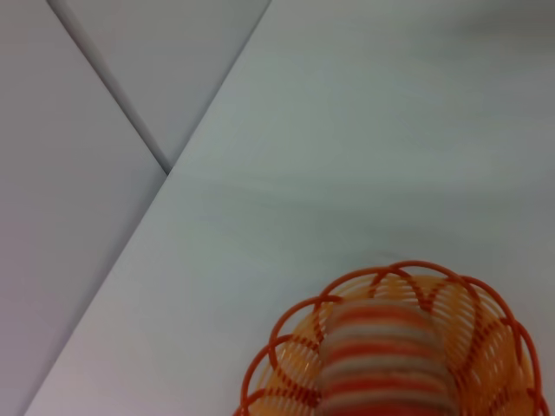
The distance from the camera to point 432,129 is 15 inches.
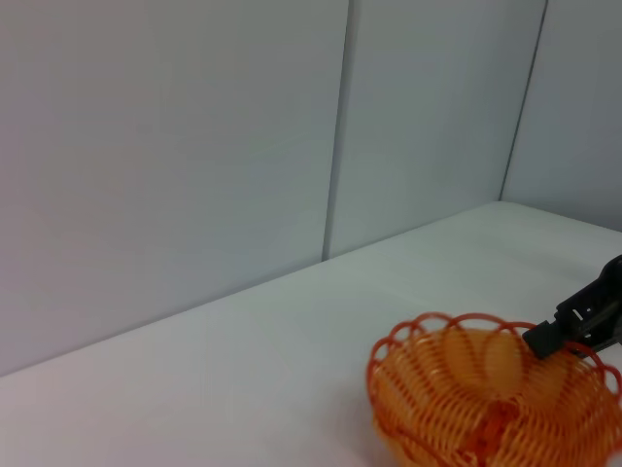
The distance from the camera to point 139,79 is 15 inches.
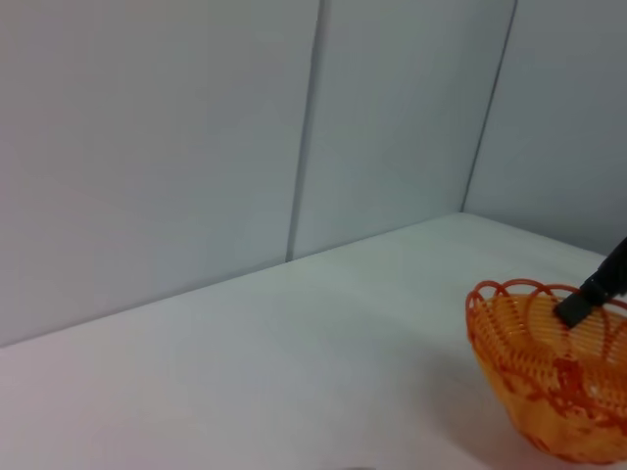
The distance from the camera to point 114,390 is 15 inches.
